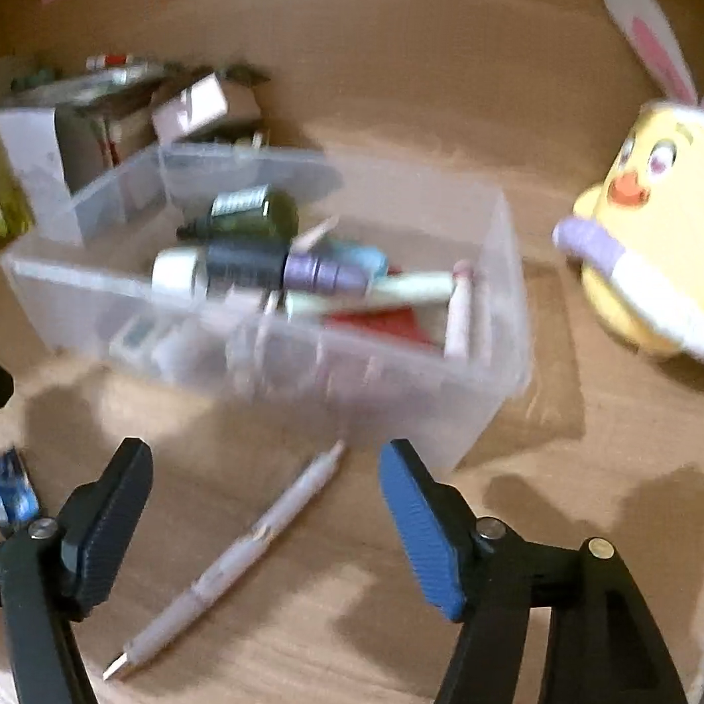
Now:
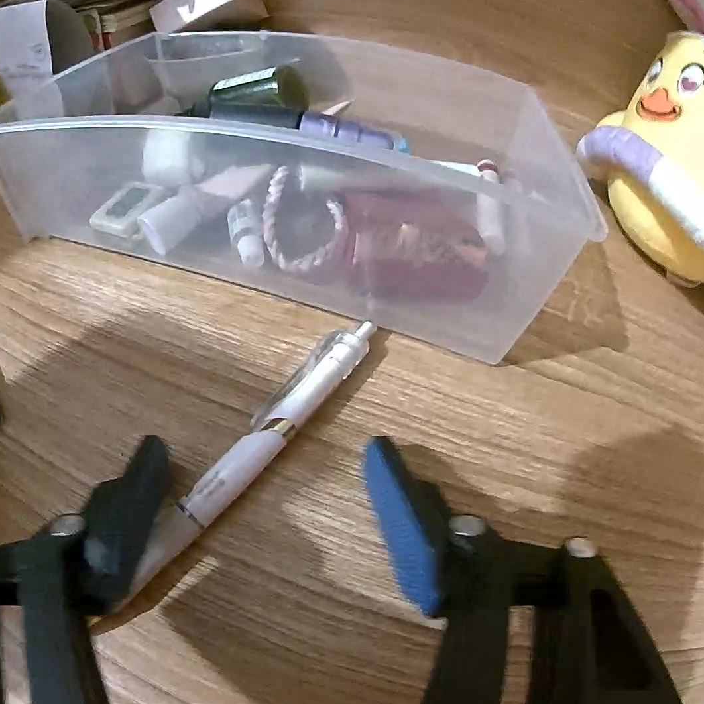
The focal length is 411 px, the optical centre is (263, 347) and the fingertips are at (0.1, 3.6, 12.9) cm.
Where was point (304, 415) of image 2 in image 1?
[285, 522]
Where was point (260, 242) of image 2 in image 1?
[252, 376]
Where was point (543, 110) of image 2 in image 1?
[510, 219]
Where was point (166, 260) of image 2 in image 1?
[175, 387]
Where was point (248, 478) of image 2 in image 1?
[240, 571]
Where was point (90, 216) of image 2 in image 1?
[109, 343]
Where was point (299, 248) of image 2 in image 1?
[284, 380]
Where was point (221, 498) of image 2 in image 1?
[220, 585]
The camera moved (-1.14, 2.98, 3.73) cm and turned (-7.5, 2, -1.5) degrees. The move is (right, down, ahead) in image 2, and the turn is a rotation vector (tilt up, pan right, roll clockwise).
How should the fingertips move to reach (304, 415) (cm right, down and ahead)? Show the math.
Match in image 1: (285, 522)
Lens distortion: too large to triangulate
Estimated depth: about 12.9 cm
Right of the camera = (x - centre x) * depth / focal length = (304 - 263) * 12.9 / 411 = 1.3 cm
Down from the camera = (y - centre y) * depth / focal length = (415 - 347) * 12.9 / 411 = 2.1 cm
Offset = (right, down, depth) - fingertips = (1.3, 2.1, 12.9) - (0.1, 3.6, 12.9) = (1.2, -1.5, 0.0) cm
Would closing now pinch that exact spot? maybe
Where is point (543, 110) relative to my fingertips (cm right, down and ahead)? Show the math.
Match in image 1: (510, 219)
Lens distortion: too large to triangulate
Estimated depth: about 13.8 cm
Right of the camera: about 13.5 cm
Down from the camera: about -11.4 cm
Offset = (right, down, depth) - fingertips = (13.5, -11.4, 13.8) - (0.1, 3.6, 12.9) = (13.4, -15.0, 0.9) cm
Would closing now pinch that exact spot? no
